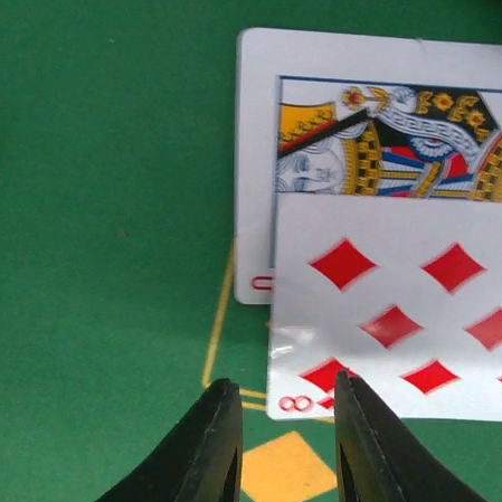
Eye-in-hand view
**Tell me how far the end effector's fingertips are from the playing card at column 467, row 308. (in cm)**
Distance is 5.0 cm.

